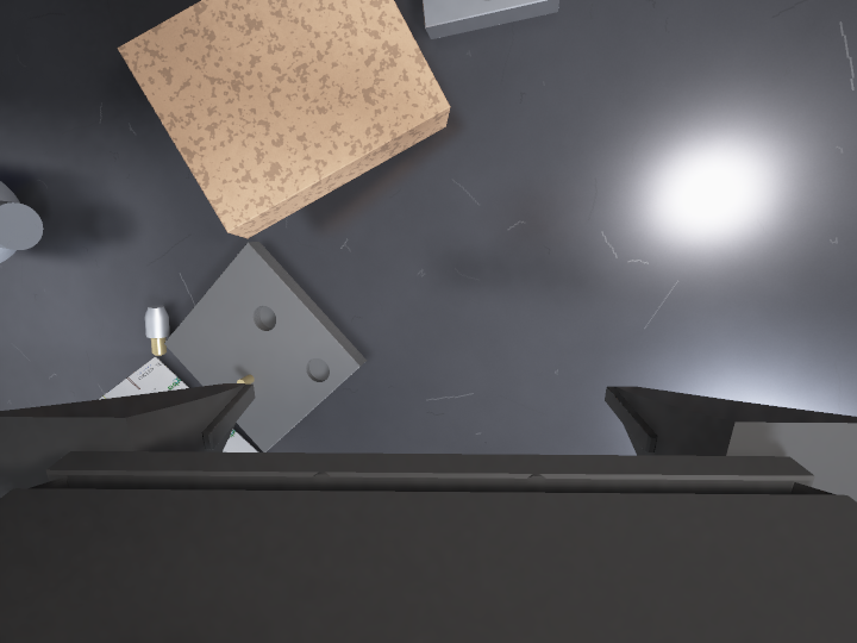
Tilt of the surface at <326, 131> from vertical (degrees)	72°
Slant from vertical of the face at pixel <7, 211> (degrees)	1°
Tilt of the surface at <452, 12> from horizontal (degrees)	0°
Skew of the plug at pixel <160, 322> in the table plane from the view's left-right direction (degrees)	85°
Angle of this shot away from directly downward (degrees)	19°
